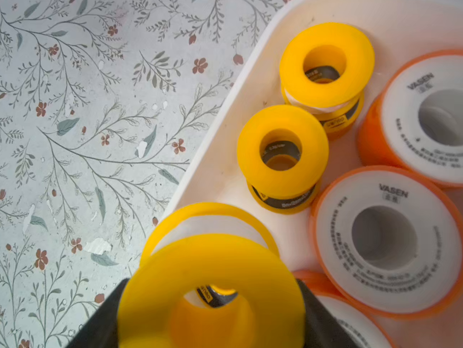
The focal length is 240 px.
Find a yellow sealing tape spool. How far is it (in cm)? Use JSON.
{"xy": [246, 338], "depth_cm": 7.7}
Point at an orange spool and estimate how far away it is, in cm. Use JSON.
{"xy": [458, 159], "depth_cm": 12.8}
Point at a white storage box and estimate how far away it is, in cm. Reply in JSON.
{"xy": [410, 13], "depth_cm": 14.5}
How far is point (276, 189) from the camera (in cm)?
15.5
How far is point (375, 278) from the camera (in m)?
0.126
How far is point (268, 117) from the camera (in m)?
0.166
